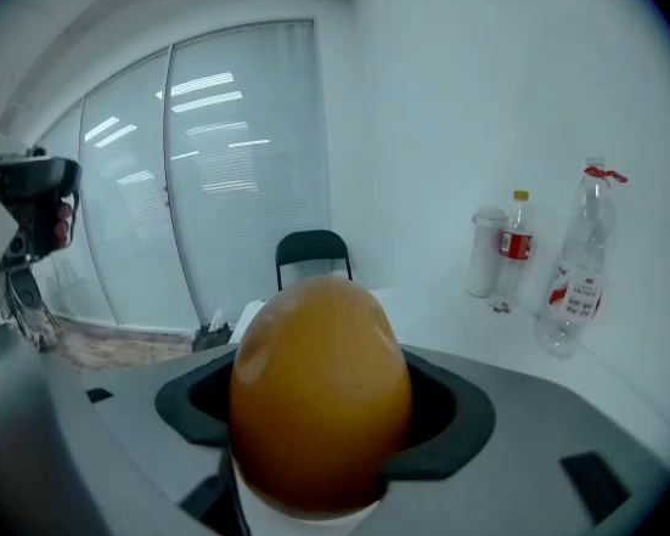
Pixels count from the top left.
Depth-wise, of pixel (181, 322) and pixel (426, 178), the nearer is pixel (426, 178).
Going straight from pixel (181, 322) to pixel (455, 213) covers 196.2 cm.
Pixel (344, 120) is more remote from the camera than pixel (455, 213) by 52.1 cm.
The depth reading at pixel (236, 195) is 105.1 cm.
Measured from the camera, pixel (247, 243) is 117.5 cm away.
